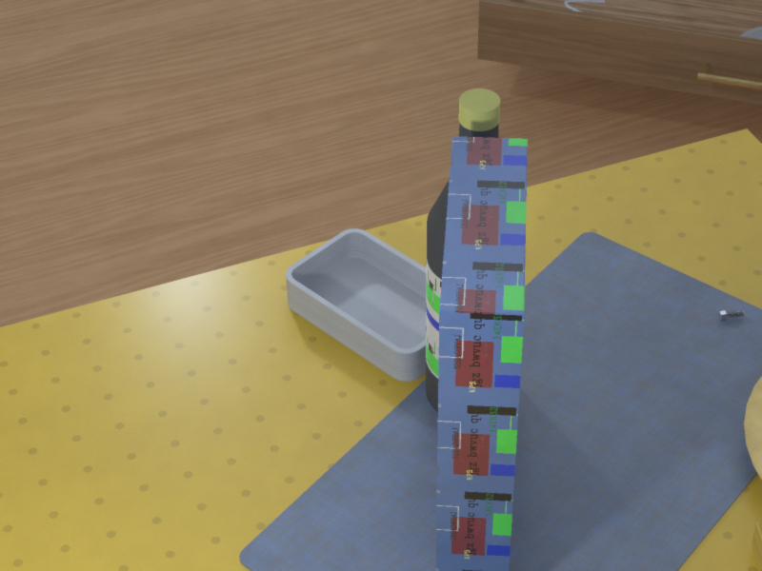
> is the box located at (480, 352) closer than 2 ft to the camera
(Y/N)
N.
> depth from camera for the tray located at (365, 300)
About 4.9 ft.
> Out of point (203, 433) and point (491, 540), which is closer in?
point (491, 540)
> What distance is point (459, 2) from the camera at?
Estimated at 10.0 ft.
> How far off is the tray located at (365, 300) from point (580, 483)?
My estimate is 0.9 ft.
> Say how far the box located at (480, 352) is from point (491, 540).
About 0.6 ft apart.
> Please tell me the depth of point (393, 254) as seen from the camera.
The camera is 4.9 ft from point (393, 254).
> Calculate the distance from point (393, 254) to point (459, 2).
Straight line: 5.3 ft.
